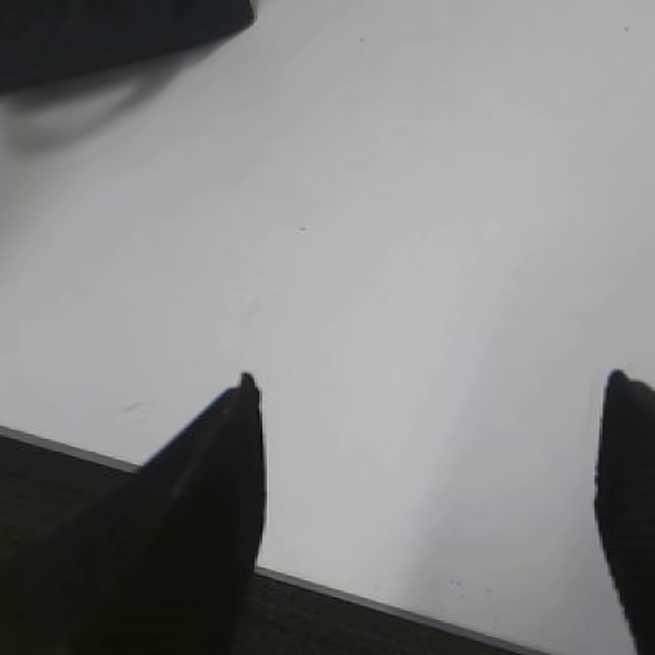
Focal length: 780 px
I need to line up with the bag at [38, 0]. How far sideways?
For the bag at [38, 0]: 16.9 cm left.

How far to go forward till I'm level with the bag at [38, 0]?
27.3 cm from the fingertips.

